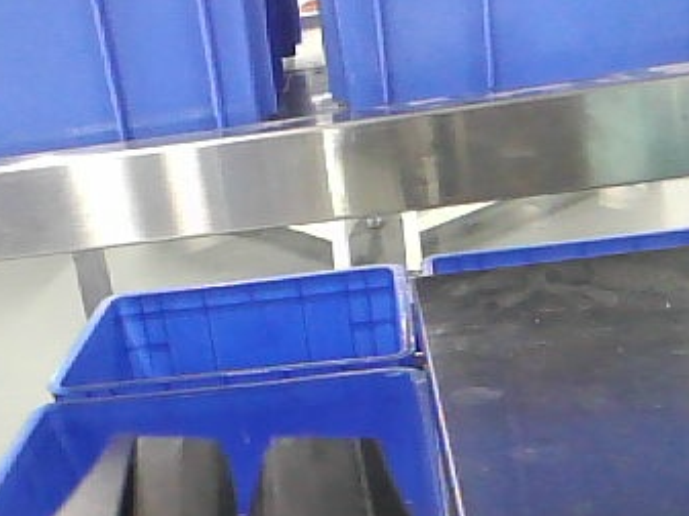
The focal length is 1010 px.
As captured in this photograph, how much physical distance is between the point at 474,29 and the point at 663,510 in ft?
1.171

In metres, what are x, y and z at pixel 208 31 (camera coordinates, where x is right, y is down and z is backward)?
(-0.086, -0.143, -0.636)

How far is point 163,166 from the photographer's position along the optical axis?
0.618 m

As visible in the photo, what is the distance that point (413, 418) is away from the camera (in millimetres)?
1117

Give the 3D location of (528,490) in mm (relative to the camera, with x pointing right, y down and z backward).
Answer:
(71, 92, -412)

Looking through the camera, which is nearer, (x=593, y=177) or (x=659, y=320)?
(x=659, y=320)

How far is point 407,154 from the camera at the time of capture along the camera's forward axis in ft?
2.021

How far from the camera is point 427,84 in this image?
2.190ft

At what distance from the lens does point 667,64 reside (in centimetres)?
66.7

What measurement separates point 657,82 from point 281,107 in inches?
9.37

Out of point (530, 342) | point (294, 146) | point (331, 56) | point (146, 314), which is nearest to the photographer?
point (530, 342)

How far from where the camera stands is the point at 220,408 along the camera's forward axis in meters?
1.114

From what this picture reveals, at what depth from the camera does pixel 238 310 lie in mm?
1392

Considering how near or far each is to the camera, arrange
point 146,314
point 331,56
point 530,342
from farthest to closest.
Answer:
point 146,314 > point 331,56 > point 530,342

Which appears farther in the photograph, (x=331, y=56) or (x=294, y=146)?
(x=331, y=56)

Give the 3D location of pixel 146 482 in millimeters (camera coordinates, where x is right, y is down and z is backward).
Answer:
(-21, 24, -107)

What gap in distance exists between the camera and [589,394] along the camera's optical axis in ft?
1.567

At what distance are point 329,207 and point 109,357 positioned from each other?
0.751 m

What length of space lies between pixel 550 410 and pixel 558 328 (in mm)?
88

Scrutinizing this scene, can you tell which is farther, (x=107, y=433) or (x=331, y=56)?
(x=107, y=433)

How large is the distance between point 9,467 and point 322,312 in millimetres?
562

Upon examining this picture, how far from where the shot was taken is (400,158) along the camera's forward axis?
0.617m

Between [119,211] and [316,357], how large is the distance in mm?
792
